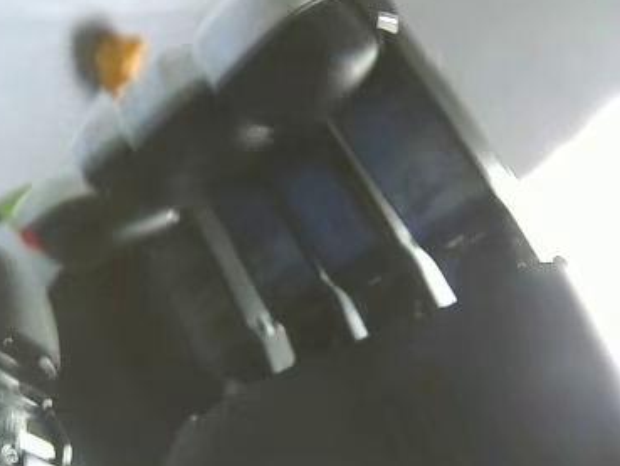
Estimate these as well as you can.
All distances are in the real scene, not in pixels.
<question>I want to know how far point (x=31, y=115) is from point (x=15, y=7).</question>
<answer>Estimated: 9.9 cm.</answer>
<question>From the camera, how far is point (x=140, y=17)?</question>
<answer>About 35.3 cm.</answer>
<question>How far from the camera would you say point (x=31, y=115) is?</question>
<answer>Close to 34.4 cm.</answer>
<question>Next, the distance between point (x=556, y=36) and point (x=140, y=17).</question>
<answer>33.7 cm or so.</answer>
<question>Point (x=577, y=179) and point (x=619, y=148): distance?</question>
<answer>Looks like 4.4 cm.</answer>
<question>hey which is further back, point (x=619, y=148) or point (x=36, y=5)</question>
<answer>Point (x=619, y=148) sits farther back.</answer>
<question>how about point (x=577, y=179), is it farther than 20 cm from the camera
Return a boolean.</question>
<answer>True</answer>
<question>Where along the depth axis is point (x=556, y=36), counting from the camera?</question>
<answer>The depth is 46.4 cm.</answer>
